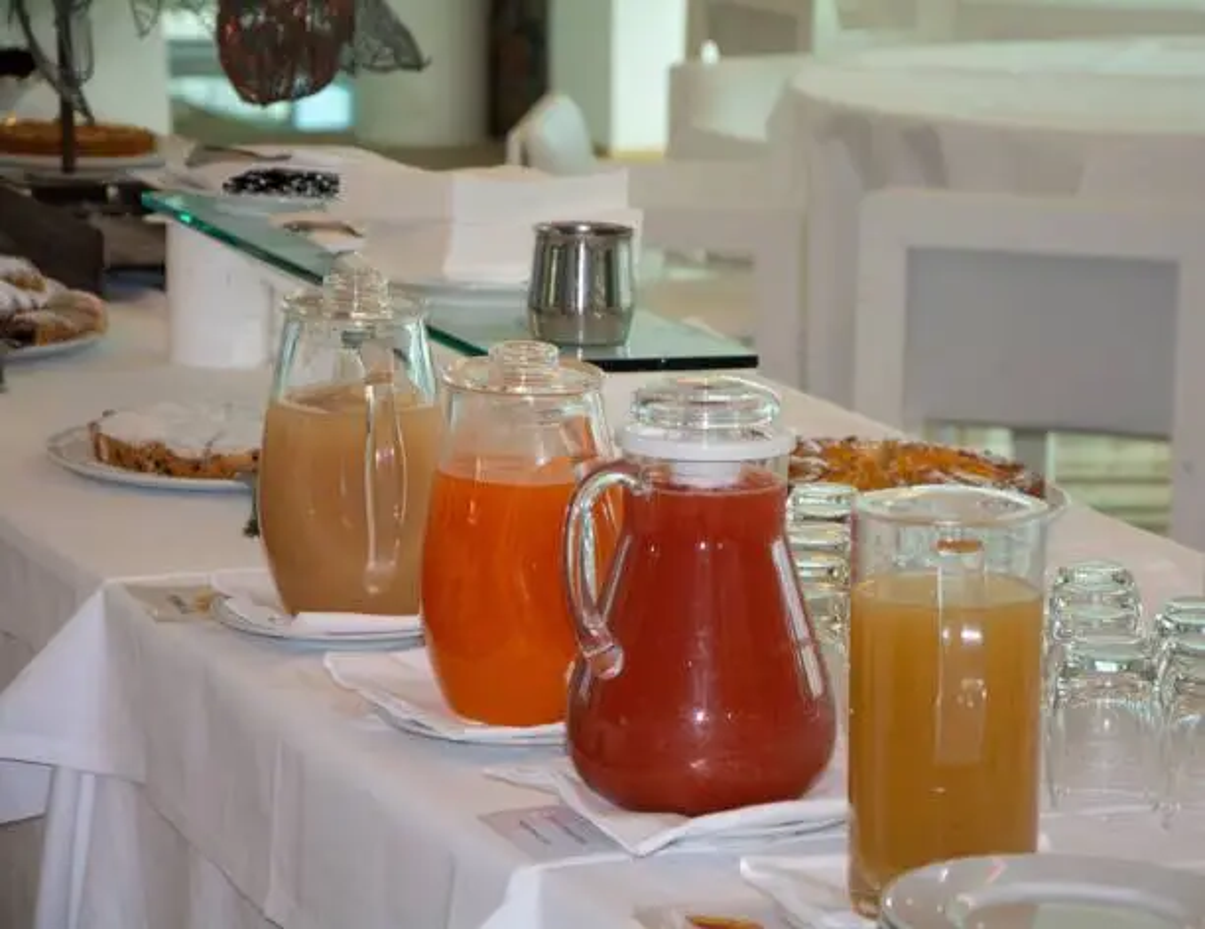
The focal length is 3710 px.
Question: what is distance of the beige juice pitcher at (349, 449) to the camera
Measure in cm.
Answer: 254.3 centimeters

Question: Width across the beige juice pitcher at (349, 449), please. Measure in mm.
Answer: 117 millimeters

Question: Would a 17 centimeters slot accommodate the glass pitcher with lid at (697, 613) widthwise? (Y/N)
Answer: Y

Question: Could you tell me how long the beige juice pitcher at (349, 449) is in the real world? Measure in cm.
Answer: 24.1 centimeters

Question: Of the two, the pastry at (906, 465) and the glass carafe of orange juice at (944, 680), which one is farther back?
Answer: the pastry

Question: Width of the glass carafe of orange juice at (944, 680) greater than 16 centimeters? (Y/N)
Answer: N

